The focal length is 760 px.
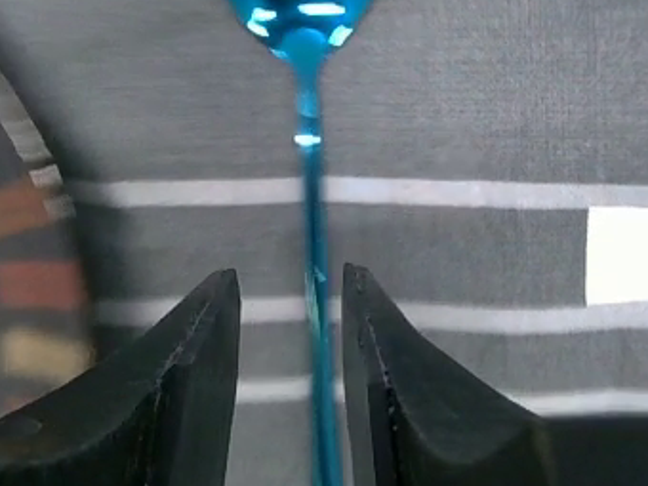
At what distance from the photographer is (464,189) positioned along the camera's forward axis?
0.183 meters

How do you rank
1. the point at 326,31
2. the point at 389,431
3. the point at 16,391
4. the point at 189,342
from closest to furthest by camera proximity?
the point at 389,431
the point at 189,342
the point at 326,31
the point at 16,391

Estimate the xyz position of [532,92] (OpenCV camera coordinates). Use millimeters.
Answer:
(49, -36, 177)

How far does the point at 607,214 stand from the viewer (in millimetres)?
182

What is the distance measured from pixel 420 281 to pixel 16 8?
12.0 centimetres

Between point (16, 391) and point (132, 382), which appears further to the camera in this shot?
point (16, 391)

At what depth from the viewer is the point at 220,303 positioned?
0.124 metres

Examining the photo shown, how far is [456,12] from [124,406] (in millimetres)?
127

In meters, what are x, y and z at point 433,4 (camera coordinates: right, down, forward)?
(0.026, -0.056, 0.174)

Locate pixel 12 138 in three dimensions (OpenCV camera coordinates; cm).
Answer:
(-7.8, -2.6, 18.5)

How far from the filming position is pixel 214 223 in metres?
0.188

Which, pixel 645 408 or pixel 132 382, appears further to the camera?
pixel 645 408

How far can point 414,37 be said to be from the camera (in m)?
0.175

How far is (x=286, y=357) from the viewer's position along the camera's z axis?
0.195m

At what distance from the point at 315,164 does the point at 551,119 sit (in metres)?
0.057

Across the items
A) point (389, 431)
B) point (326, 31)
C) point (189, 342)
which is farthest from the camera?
point (326, 31)

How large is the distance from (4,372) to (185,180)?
0.072 metres

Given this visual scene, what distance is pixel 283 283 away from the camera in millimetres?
190

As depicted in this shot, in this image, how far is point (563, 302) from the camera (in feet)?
0.614

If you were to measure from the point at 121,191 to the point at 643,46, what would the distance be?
13.0cm

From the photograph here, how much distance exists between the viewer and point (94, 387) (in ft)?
0.292

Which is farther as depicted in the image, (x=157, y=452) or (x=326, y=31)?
(x=326, y=31)
